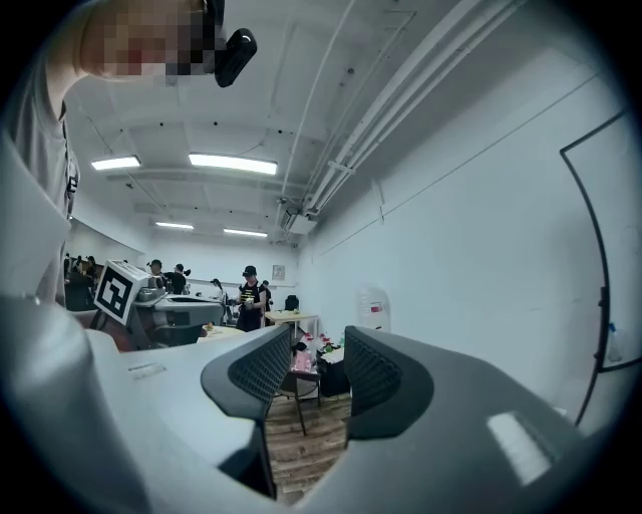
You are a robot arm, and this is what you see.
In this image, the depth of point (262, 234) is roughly 3.99 m.
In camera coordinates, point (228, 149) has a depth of 2.06 m.
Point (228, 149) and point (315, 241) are 2.76 m apart.
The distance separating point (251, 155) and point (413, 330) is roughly 3.36 m.
